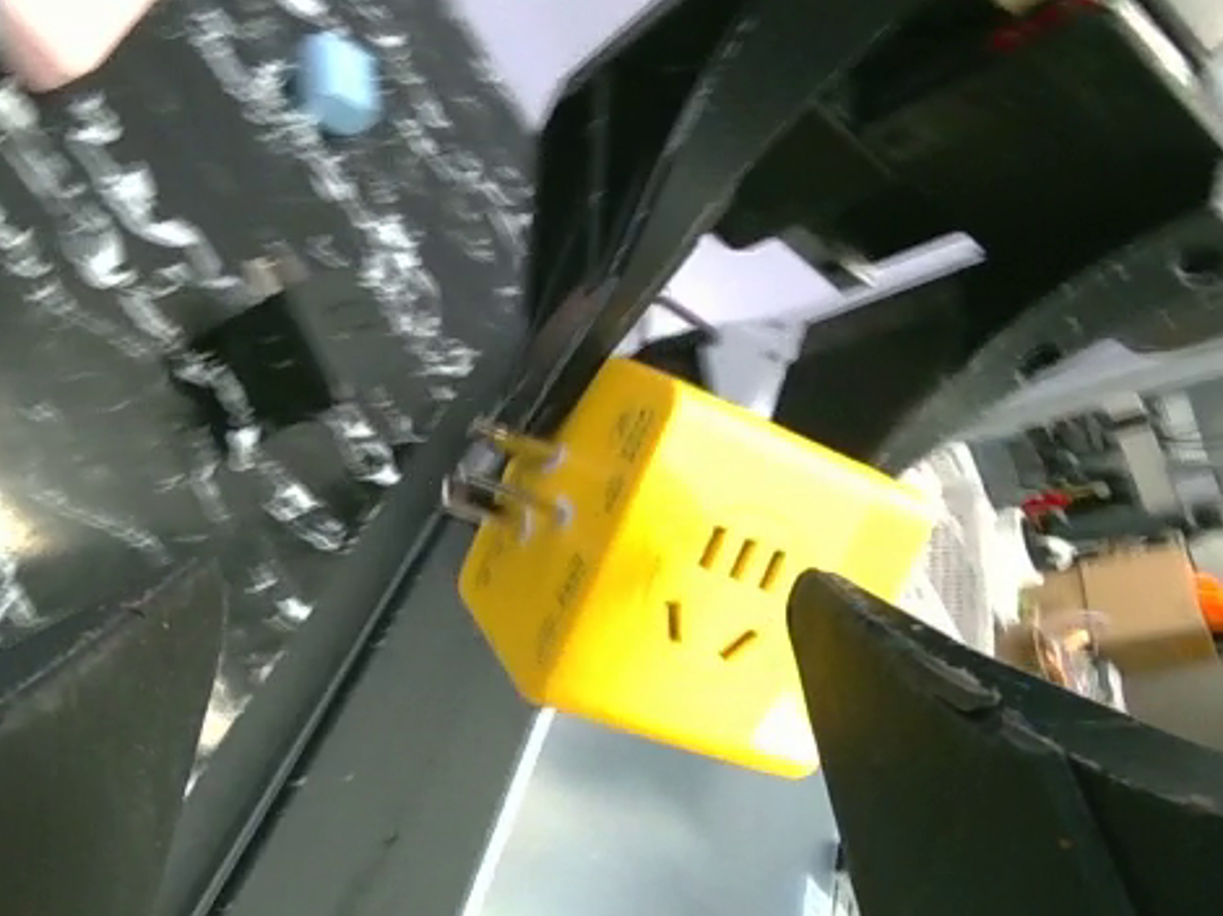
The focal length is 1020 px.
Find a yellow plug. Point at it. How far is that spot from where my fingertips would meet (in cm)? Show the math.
Where the fingertips would meet: pixel (506, 583), depth ≈ 14.9 cm
Yellow plug: pixel (646, 545), depth ≈ 16.8 cm
Forward = object depth - fingertip depth = 16.8 - 14.9 = 1.9 cm
Right of the fingertips ≈ 2.3 cm
Down from the fingertips ≈ -0.4 cm
Distance = sqrt(forward^2 + right^2 + down^2) = sqrt(1.9^2 + 2.3^2 + (-0.4)^2) = 3.0 cm
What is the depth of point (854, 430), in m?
0.22
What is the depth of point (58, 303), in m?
0.43
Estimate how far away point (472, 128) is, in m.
0.74
